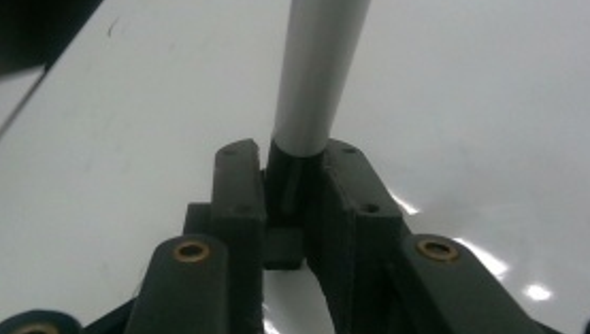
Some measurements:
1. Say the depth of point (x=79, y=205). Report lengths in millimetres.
About 157 millimetres.
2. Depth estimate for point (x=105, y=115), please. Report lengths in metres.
About 0.168 metres.
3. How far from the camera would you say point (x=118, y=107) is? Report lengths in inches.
About 6.6 inches.
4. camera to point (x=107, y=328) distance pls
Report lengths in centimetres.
About 6.4 centimetres.
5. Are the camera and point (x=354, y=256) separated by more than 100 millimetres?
No.
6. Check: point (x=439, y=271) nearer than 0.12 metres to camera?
Yes.
